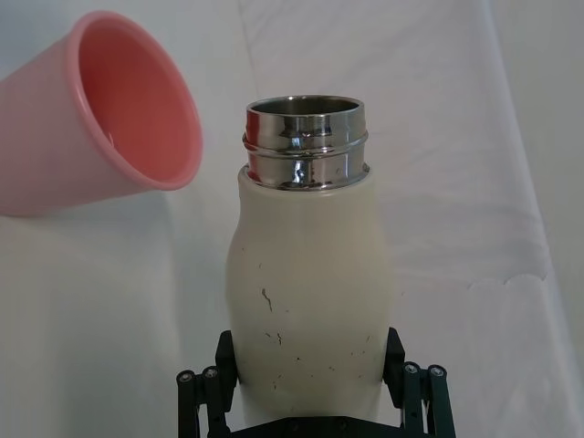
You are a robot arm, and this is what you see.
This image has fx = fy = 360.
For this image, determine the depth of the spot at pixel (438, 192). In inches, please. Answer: ~16.5 in
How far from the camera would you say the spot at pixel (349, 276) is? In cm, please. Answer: ~11.8 cm
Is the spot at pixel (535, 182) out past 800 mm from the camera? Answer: No
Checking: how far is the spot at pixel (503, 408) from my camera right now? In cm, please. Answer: ~40.3 cm
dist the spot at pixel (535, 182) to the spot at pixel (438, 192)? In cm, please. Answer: ~10.5 cm
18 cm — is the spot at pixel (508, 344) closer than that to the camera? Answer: No
